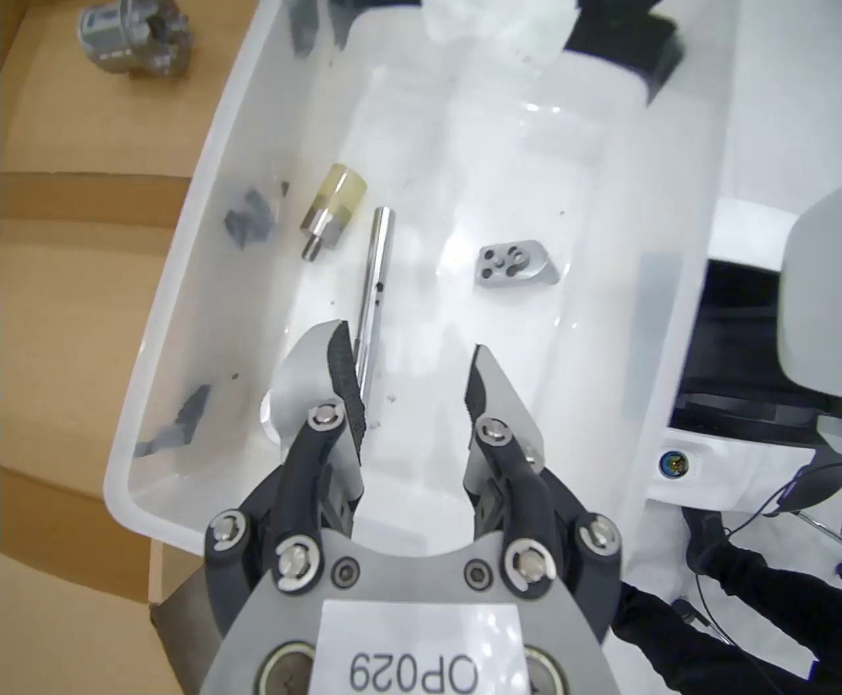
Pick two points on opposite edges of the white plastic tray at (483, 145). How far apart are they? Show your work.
Actual size ≈ 20.3 cm
Edges: (162, 276), (701, 280)
Size in pixels = √((701 − 162)² + (280 − 276)²) = 539 px
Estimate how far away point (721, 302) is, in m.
0.506
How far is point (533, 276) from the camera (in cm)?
17.4
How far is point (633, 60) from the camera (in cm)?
15.4
